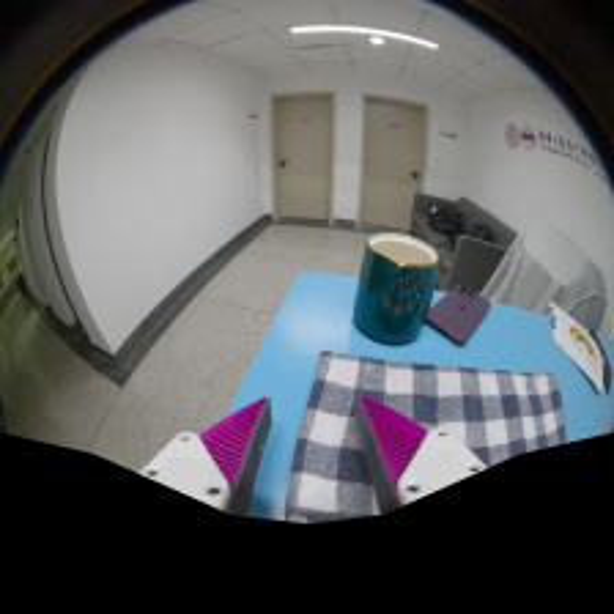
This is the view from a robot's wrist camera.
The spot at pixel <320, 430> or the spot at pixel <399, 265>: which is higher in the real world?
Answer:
spot at pixel <399, 265>
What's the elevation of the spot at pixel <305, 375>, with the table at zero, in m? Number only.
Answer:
0.000
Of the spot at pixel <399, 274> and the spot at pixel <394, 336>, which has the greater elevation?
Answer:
spot at pixel <399, 274>
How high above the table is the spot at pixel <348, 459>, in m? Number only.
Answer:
0.016
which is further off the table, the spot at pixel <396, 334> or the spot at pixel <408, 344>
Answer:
spot at pixel <396, 334>
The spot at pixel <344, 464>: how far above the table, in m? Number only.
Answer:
0.016
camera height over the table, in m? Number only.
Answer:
0.225
